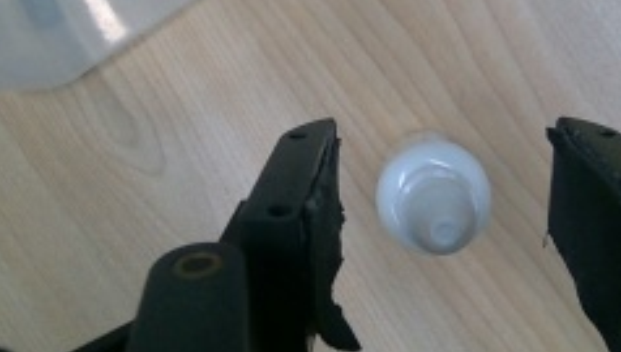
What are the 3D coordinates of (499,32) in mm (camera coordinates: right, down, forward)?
(65, -50, 186)

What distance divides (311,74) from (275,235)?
13.0cm

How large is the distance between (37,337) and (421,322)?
0.450 ft

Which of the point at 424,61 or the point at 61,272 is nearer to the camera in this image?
the point at 424,61

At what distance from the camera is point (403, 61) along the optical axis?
192 mm

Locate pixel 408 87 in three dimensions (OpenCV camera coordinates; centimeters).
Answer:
(3.4, -3.1, 19.3)

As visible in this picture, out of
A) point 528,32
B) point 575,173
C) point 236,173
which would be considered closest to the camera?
point 575,173

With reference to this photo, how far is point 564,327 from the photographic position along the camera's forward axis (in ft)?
0.651

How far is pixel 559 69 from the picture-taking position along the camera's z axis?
0.606ft

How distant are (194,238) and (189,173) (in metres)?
0.023

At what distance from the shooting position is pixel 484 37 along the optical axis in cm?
18.7

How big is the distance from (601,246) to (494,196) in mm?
117

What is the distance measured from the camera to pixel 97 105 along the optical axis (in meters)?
0.209

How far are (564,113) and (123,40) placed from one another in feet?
0.510

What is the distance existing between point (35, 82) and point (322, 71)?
10.0 centimetres

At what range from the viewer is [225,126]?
0.668 ft

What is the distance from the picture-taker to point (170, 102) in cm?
20.5

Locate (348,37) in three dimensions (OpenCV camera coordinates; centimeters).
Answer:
(1.3, -4.8, 19.3)

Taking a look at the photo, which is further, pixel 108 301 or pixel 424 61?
pixel 108 301

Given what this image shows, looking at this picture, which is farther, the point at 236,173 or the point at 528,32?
the point at 236,173

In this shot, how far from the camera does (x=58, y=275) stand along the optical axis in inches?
8.68

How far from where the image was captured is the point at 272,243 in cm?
7.4

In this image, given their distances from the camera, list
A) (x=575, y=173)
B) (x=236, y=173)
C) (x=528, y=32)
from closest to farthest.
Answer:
(x=575, y=173)
(x=528, y=32)
(x=236, y=173)
